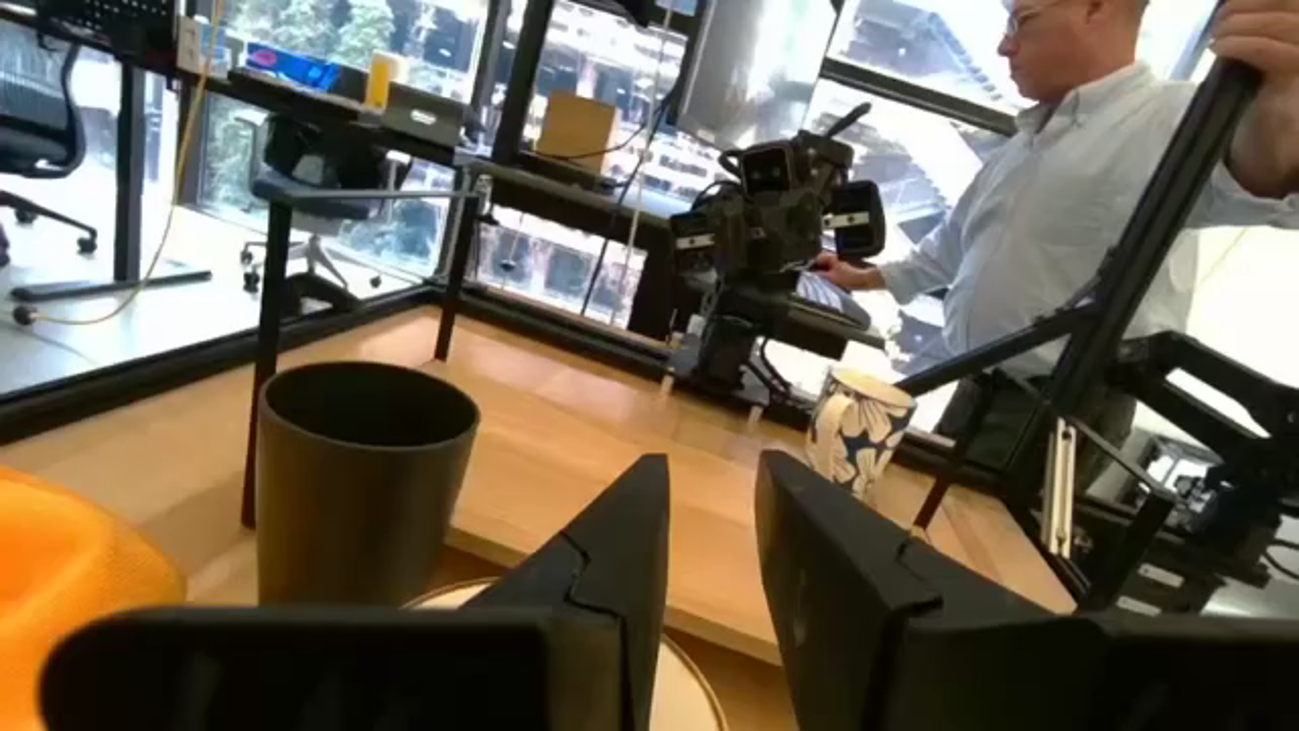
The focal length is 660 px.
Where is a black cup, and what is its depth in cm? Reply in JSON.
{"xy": [368, 425], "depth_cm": 27.7}
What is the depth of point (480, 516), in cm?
34.1
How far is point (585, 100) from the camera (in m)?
1.271
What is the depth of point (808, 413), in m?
0.754
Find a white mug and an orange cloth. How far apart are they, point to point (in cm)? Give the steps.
White mug: at (863, 413), depth ~ 36.5 cm
Orange cloth: at (84, 571), depth ~ 23.2 cm
Difference across the image ~ 32.3 cm
Depth difference = 36.5 - 23.2 = 13.3 cm
Total distance = sqrt(difference across the image**2 + depth difference**2) = sqrt(32.3**2 + 13.3**2) = 34.9 cm
